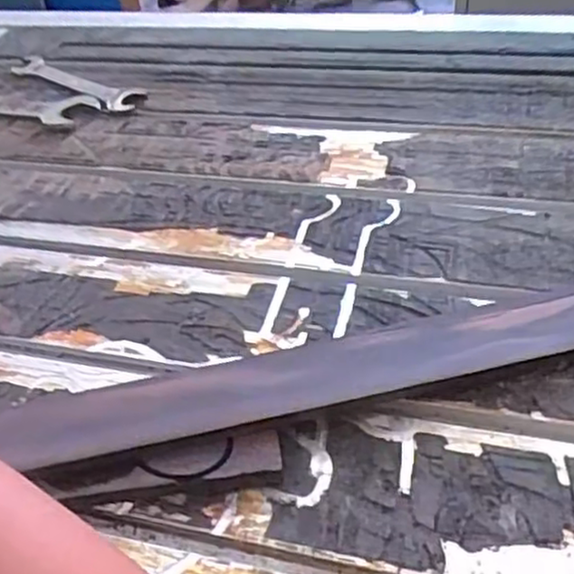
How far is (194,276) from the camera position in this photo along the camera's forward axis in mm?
492

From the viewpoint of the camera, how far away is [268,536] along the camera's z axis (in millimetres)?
345

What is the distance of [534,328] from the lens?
0.407m

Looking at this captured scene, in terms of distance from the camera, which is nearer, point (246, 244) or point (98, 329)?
point (98, 329)

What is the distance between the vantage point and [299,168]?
57.8 centimetres

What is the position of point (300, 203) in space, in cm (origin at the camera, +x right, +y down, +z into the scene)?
(1.0, -6.5, 54.8)

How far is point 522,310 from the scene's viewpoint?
0.421m

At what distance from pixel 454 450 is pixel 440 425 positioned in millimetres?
16

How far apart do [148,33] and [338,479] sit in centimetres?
63.0

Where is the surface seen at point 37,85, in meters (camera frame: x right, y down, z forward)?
(-0.261, -0.211, 0.733)

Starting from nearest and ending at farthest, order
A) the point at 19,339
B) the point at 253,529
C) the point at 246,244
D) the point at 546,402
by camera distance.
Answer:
the point at 253,529 → the point at 546,402 → the point at 19,339 → the point at 246,244

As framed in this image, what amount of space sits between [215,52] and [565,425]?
551 millimetres

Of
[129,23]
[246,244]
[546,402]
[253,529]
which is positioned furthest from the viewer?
[129,23]

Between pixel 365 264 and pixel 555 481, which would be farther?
pixel 365 264

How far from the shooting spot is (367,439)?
0.380 metres

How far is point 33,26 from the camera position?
0.878 meters

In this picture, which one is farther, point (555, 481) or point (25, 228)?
point (25, 228)

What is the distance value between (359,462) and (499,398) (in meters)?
0.088

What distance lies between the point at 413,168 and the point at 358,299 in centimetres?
15.7

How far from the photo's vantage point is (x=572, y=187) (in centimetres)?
53.0

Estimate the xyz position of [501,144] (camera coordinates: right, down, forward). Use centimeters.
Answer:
(17.6, -11.7, 58.3)

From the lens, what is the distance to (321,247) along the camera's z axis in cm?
50.7
